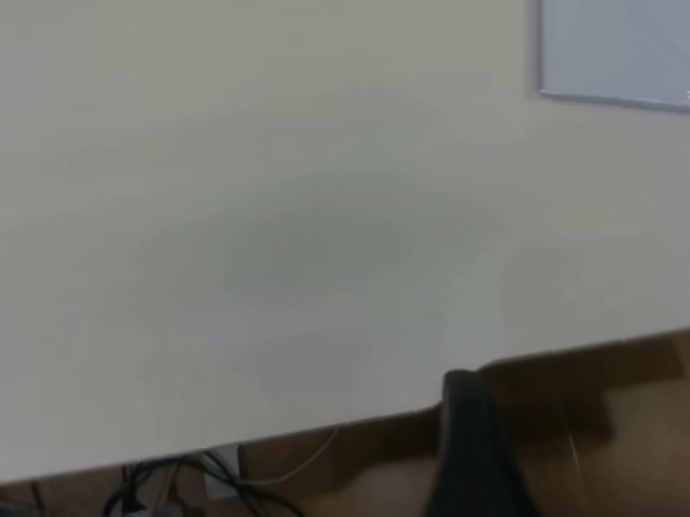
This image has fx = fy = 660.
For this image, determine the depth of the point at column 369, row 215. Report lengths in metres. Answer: 0.50 metres
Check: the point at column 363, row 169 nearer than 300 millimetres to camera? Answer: Nope
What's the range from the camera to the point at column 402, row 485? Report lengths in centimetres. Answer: 145 centimetres
